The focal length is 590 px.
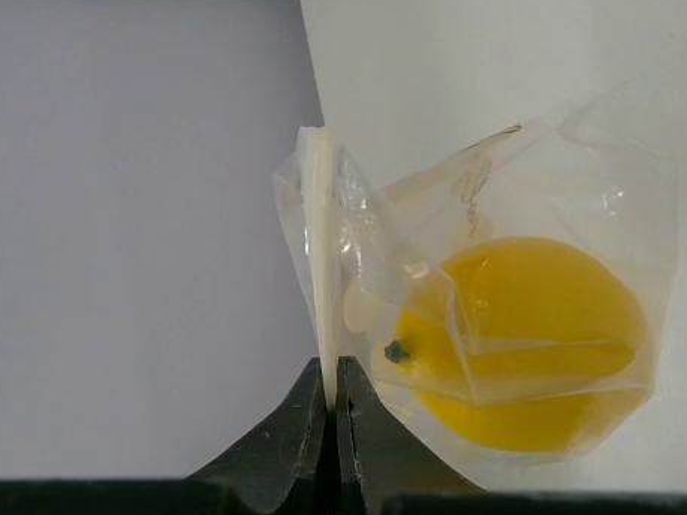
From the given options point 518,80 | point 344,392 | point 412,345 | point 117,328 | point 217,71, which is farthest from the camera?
point 217,71

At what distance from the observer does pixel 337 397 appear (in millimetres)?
111

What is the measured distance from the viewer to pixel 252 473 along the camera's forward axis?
7.5 cm

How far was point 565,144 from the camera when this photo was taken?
0.361m

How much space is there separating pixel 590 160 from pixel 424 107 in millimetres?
222

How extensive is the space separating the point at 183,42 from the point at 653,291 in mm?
669

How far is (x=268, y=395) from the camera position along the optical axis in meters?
0.760

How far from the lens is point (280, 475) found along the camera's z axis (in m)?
0.075

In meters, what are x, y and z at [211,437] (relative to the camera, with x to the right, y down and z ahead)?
(-0.165, 0.227, 0.727)

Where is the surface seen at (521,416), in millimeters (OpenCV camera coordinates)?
(58, 52, 187)

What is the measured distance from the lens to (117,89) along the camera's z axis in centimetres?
74.6

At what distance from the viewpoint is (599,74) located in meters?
0.358

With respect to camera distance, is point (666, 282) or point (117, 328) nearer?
point (666, 282)

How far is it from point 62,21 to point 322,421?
2.584 feet

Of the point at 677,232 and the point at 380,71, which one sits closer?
the point at 677,232

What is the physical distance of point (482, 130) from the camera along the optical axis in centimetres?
47.0

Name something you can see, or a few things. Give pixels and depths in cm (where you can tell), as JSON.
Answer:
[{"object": "fake food", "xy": [529, 342]}, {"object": "zip-top bag", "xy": [550, 190], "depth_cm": 35.4}]

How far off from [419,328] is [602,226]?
0.680 feet
